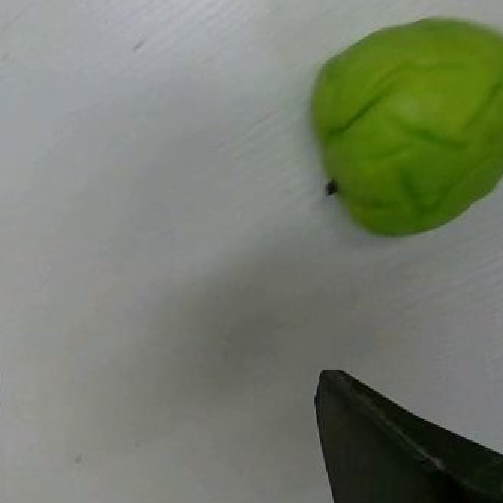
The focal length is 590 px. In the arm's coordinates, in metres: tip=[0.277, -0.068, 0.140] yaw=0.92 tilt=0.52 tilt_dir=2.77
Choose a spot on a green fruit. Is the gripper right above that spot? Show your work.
Green fruit: at (422, 123)
Where the gripper would land: (206, 245)
Error right in the picture ≈ 0.072 m
Error up in the picture ≈ 0.060 m
Picture right, in the arm's axes = (cos(yaw), sin(yaw)) = (cos(0.92), sin(0.92)) = (0.606, 0.796)
Picture up, in the arm's axes = (-sin(yaw), cos(yaw)) = (-0.796, 0.606)
Move = error right × picture right + error up × picture up = 0.072 × (0.606, 0.796) + 0.060 × (-0.796, 0.606) = (-0.004, 0.094) m
New position = tip + move = (0.277, -0.068) + (-0.004, 0.094) = (0.273, 0.026) m
Distance to move = √((-0.004)² + 0.094²) = 0.094 m
Lined up (within 0.02 m)? 0.094 ≥ 0.02, so no
